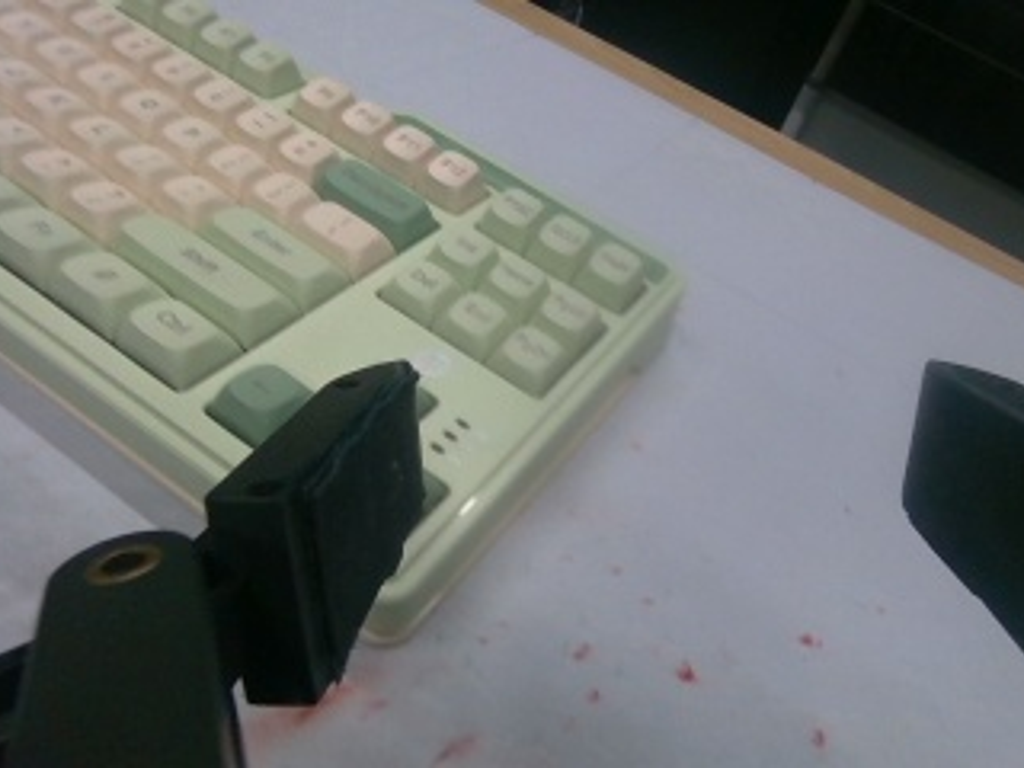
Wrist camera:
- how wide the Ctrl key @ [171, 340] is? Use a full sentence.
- A grasp on the Ctrl key @ [171, 340] requires a jaw opening of about 0.9 in.
